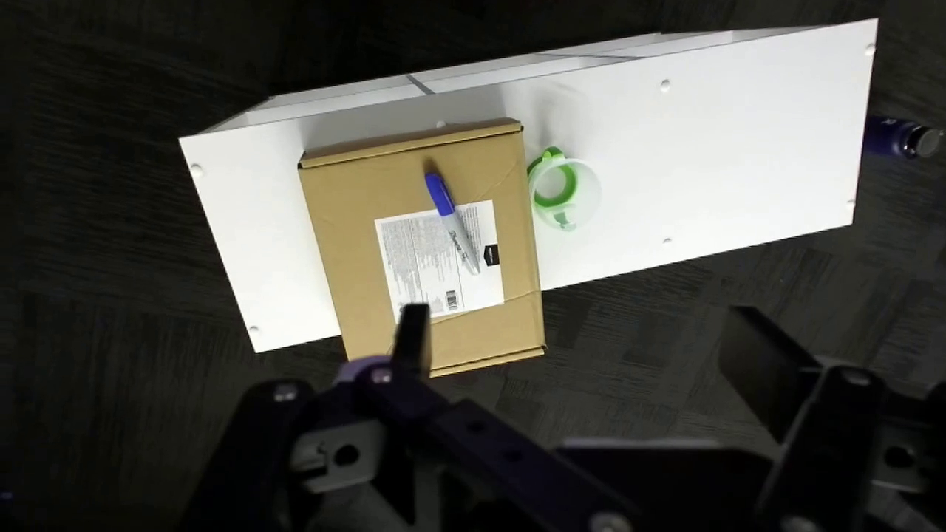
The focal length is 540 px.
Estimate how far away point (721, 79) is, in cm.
71.7
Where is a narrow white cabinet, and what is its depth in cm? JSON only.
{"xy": [739, 141], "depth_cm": 75.3}
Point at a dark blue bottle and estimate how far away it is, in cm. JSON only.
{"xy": [899, 139], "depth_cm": 124.9}
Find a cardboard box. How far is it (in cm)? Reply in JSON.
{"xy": [355, 222], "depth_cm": 61.7}
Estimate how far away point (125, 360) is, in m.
1.38
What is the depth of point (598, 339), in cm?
156.1
